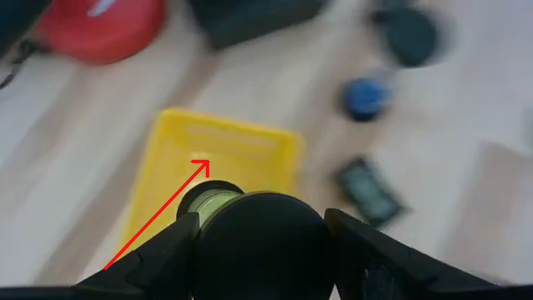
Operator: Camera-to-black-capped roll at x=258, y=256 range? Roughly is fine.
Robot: approx. 9 centimeters
